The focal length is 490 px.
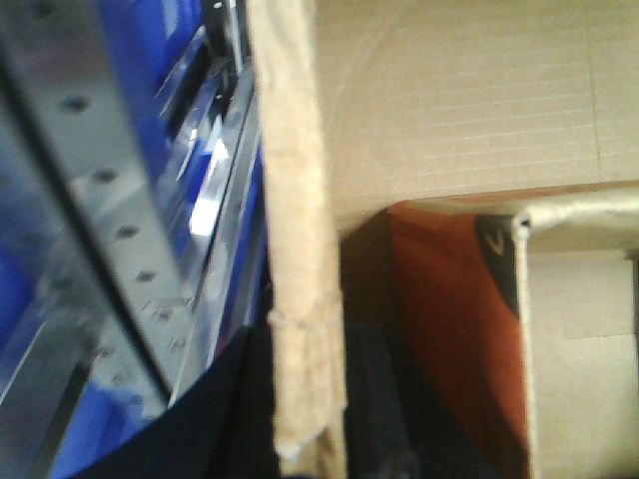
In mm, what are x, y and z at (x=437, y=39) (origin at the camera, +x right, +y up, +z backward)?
(67, 92, -254)

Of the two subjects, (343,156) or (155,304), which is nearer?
(343,156)

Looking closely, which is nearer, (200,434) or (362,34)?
(200,434)

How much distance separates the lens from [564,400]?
9.91 inches

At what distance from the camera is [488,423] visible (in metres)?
0.138

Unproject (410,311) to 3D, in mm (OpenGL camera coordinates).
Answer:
(46, -43, -223)

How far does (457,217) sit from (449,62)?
135 mm

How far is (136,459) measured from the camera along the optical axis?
64mm

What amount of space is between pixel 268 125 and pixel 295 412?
40 mm

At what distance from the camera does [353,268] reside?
0.863ft

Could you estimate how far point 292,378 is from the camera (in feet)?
0.221

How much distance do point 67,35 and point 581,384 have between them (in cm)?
30.3

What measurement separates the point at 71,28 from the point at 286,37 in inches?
8.00

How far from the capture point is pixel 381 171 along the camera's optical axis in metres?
0.260

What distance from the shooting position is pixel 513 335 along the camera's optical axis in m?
0.119

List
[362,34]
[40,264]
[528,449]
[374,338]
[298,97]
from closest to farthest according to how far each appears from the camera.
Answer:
[298,97]
[374,338]
[528,449]
[362,34]
[40,264]

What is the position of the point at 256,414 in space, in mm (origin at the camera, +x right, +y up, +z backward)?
(-8, -31, -79)

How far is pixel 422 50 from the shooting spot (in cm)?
25.5

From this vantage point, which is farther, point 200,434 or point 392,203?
point 392,203

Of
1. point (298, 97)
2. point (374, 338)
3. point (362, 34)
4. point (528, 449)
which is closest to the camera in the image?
point (298, 97)

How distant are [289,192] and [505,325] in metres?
0.078

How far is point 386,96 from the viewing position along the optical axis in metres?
0.257

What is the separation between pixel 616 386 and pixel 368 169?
0.166m
